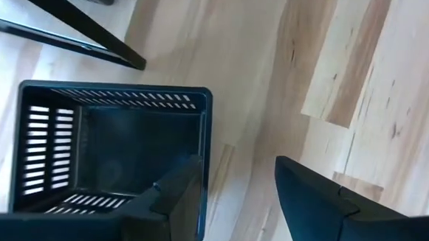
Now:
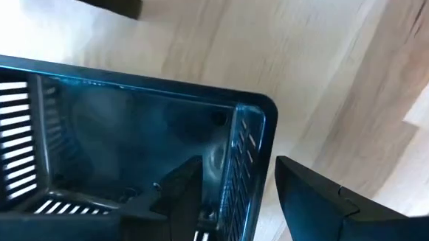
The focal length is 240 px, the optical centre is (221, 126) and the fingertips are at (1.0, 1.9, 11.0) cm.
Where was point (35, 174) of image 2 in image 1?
[68, 174]
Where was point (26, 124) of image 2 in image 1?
[68, 137]
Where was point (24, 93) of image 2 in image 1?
[71, 117]
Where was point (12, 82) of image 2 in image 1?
[65, 109]
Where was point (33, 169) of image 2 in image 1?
[68, 170]
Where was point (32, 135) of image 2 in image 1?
[71, 145]
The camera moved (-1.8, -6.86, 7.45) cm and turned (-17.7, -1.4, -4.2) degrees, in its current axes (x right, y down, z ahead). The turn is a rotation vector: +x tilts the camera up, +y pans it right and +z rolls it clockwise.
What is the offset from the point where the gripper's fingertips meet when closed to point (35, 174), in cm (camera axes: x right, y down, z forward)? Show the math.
Same point in image 1: (68, 174)
Lens distortion: small
Corrected for the turn = (68, 174) rotated by (17.7, 1.4, 4.2) degrees = (77, 88)
Shift in y = 88 - 174 = -86 px
Pixels from centre = 88 - 126 = -38 px
Depth = (focal length × move down - pixels from centre × move ahead) / shift = (240 × (-6.86) - (-38) × 7.45) / (-86) = (-1646.4 - (-283.1)) / (-86) = -1363.3 / (-86) = 15.9 cm
Right of the camera ≈ -12.5 cm
Down from the camera ≈ 3.2 cm
From the fingertips = (right, down, depth) - fingertips = (-12.5, 3.2, 15.9) - (1.0, 1.9, 11.0) = (-13.5, 1.3, 4.9) cm
Would the fingertips close on that exact spot? no
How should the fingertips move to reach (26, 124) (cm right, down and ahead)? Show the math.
Same point in image 1: (68, 137)
Lens distortion: small
Corrected for the turn = (68, 137) rotated by (17.7, 1.4, 4.2) degrees = (72, 50)
Shift in y = 50 - 124 = -74 px
Pixels from centre = 50 - 126 = -76 px
Depth = (focal length × move down - pixels from centre × move ahead) / shift = (240 × (-6.86) - (-76) × 7.45) / (-74) = (-1646.4 - (-566.2)) / (-74) = -1080.2 / (-74) = 14.6 cm
Right of the camera = (x - centre x) × depth / focal length = (26 - 221) × 14.6 / 240 = -11.9 cm
Down from the camera = (y - centre y) × depth / focal length = (124 - 126) × 14.6 / 240 = -0.1 cm
From the fingertips = (right, down, depth) - fingertips = (-11.9, -0.1, 14.6) - (1.0, 1.9, 11.0) = (-12.9, -2.0, 3.6) cm
Would the fingertips close on that exact spot? no
